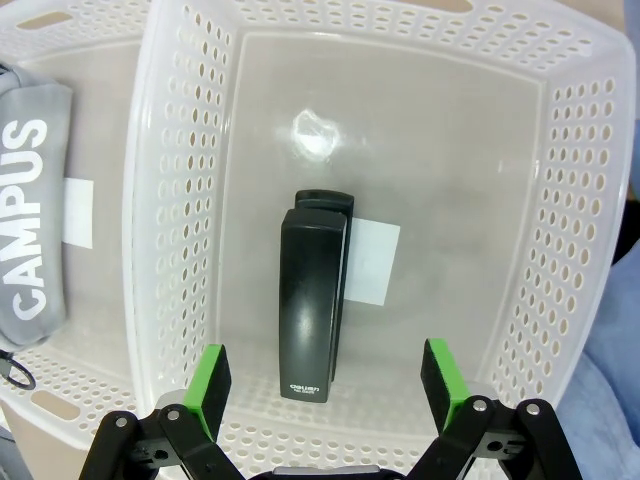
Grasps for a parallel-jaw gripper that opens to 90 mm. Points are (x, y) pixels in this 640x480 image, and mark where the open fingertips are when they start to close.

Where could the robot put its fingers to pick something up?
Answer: [[269, 297], [358, 307]]

